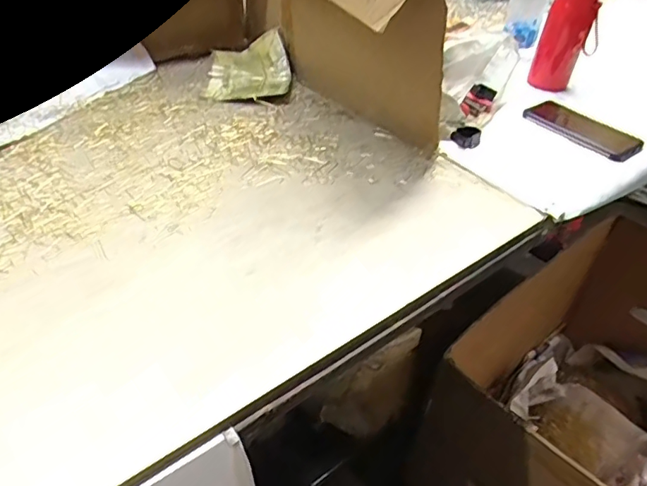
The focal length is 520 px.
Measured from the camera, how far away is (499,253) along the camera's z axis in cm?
56.0

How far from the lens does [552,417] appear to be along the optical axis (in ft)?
3.709

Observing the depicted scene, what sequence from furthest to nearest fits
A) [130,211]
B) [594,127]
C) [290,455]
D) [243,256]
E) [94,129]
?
[290,455] → [594,127] → [94,129] → [130,211] → [243,256]

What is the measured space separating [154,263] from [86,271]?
6.7 centimetres

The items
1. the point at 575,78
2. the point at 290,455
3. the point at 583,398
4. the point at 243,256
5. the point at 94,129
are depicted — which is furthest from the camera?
the point at 575,78

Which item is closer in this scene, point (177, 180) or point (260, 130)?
point (177, 180)

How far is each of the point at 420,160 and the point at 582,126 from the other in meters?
0.357

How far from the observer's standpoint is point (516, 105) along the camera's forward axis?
103.6 cm

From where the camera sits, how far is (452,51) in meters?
0.792

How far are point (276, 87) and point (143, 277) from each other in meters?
0.444

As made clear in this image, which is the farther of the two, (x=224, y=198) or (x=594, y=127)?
(x=594, y=127)

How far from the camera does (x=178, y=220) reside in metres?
0.593

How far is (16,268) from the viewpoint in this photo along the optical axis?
1.730ft

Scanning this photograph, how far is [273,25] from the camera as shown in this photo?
0.973 m

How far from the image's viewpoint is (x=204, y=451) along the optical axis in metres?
0.399

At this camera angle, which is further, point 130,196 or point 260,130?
point 260,130

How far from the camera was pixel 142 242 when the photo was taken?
0.562 meters

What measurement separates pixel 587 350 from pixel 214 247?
1060mm

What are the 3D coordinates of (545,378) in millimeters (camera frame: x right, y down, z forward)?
(453, 277, 1062)

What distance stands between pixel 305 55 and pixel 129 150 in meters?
0.343

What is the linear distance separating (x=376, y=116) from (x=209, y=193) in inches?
10.88

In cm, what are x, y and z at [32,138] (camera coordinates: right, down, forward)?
(-40.6, -14.5, 72.7)

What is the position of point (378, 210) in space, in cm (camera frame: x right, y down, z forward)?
(6.6, -3.9, 62.7)
